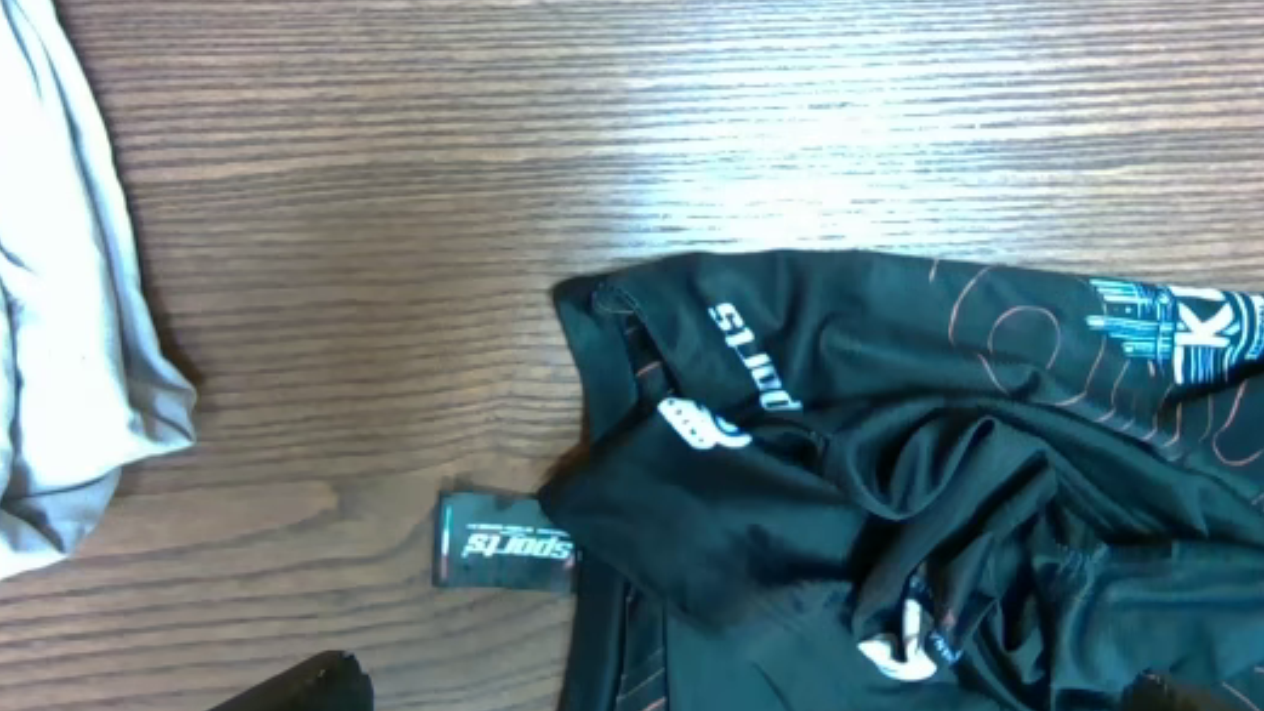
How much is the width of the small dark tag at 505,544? Close to 4.1 cm.
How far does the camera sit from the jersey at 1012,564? The jersey at 1012,564 sits about 26.3 cm away.
